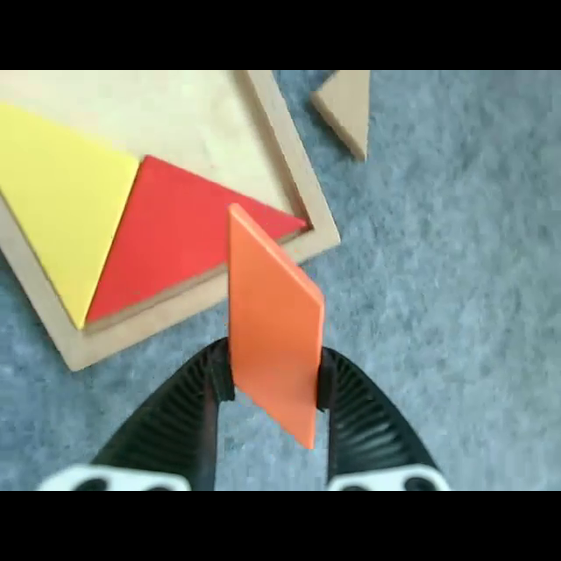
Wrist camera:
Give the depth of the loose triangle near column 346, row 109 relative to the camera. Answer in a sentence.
The depth of the loose triangle near column 346, row 109 is 6.5 inches.

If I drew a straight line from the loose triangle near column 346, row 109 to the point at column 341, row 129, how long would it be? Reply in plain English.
Straight-line distance, the loose triangle near column 346, row 109 to the point at column 341, row 129: 0.3 inches.

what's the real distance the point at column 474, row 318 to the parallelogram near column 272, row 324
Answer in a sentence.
The distance from the point at column 474, row 318 to the parallelogram near column 272, row 324 is 5.3 inches.

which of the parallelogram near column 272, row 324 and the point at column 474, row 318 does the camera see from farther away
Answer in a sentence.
Between the parallelogram near column 272, row 324 and the point at column 474, row 318, the one lying at greater depth is the point at column 474, row 318.

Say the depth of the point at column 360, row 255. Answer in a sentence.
The range from the camera to the point at column 360, row 255 is 7.3 inches.

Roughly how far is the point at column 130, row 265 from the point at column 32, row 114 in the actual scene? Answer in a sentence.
Measured in 3D, the distance from the point at column 130, row 265 to the point at column 32, row 114 is 2.5 inches.

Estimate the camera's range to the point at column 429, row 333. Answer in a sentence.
In this image, the depth of the point at column 429, row 333 is roughly 7.7 inches.

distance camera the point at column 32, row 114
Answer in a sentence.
The photo places the point at column 32, row 114 at a depth of 5.6 inches.

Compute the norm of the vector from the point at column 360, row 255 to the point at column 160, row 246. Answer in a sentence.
The real-world distance between the point at column 360, row 255 and the point at column 160, row 246 is approximately 3.5 inches.

